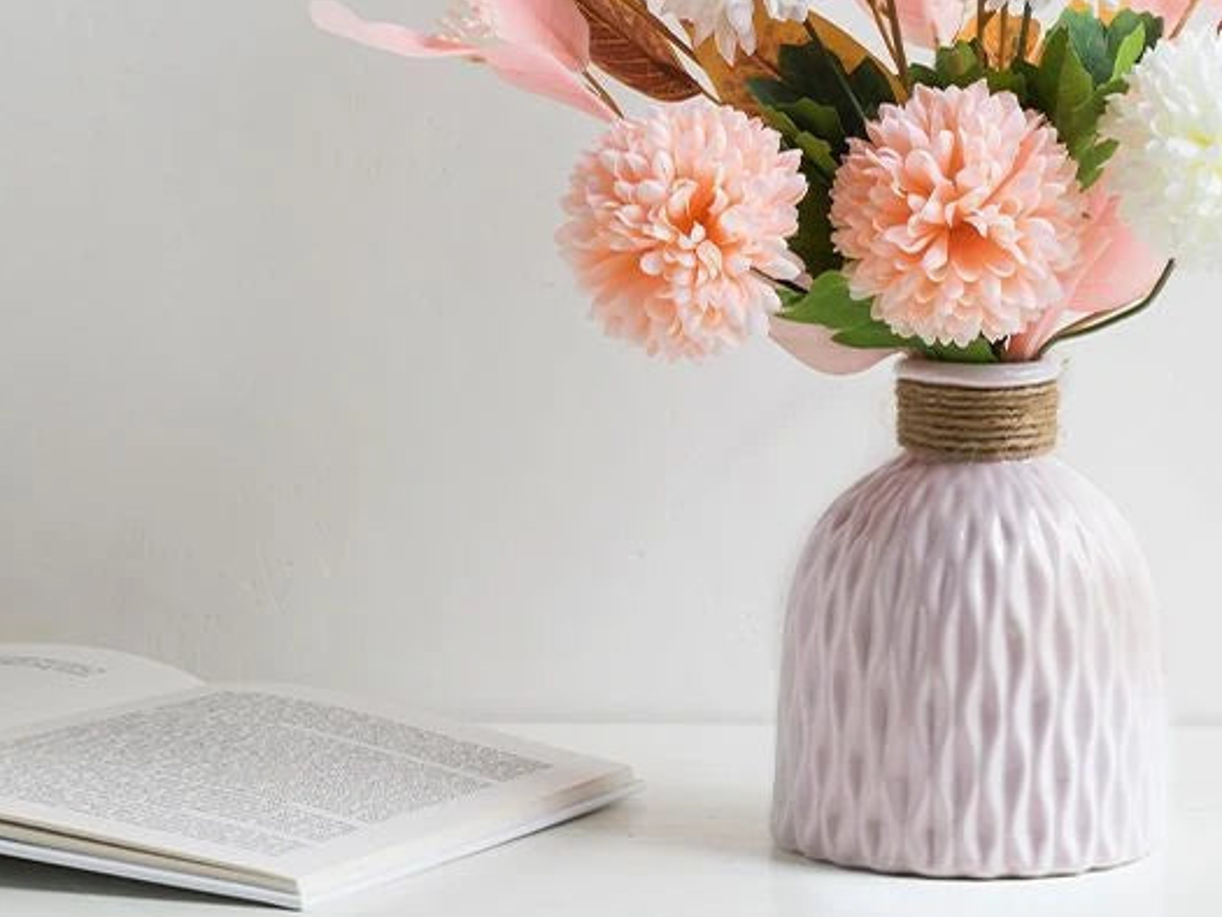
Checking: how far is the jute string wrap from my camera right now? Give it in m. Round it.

1.2 m

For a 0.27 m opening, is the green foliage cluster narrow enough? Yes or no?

yes

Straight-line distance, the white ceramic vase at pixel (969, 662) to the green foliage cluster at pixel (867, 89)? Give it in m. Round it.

0.2 m

